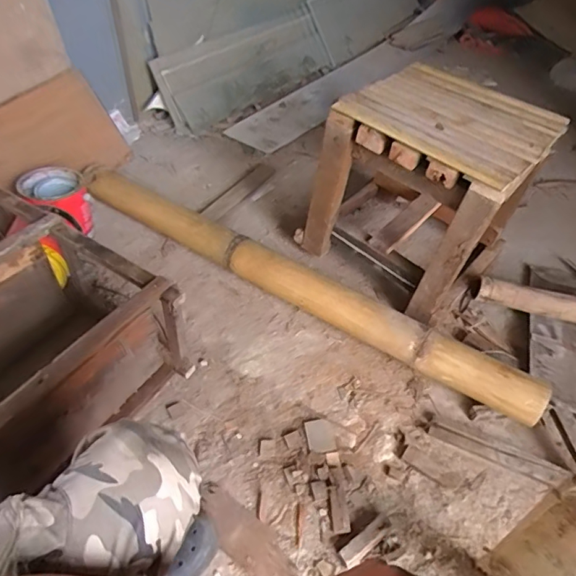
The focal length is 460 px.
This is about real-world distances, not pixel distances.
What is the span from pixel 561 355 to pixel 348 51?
185.5 cm

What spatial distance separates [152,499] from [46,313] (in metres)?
0.775

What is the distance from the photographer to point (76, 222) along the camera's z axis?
1090mm

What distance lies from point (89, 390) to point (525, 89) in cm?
218.8

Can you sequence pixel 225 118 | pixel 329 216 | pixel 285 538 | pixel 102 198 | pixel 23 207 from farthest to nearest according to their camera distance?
pixel 225 118 > pixel 102 198 > pixel 329 216 > pixel 23 207 > pixel 285 538

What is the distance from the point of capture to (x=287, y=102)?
1.786 meters

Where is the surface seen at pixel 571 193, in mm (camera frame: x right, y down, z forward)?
(929, -311, 1496)

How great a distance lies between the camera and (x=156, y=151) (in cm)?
157.0

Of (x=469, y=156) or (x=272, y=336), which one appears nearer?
(x=469, y=156)

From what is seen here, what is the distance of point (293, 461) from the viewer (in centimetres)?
88.4

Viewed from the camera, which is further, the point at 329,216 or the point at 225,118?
the point at 225,118

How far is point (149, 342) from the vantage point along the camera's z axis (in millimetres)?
890

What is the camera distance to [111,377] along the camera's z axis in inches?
33.01

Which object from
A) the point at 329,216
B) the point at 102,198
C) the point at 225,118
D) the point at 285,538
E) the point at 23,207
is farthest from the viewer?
the point at 225,118

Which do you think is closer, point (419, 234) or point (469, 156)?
point (469, 156)

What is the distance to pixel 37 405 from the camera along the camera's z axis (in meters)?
0.664

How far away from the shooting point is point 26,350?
1.012 meters

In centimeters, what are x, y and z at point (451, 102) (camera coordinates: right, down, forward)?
(34.8, -39.4, 97.1)

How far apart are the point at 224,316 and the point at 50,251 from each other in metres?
0.398

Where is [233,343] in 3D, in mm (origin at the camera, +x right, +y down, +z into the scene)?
(-124, 127, 1038)

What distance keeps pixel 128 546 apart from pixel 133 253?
918mm

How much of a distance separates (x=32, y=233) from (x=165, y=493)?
2.176ft

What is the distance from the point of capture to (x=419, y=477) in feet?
2.826
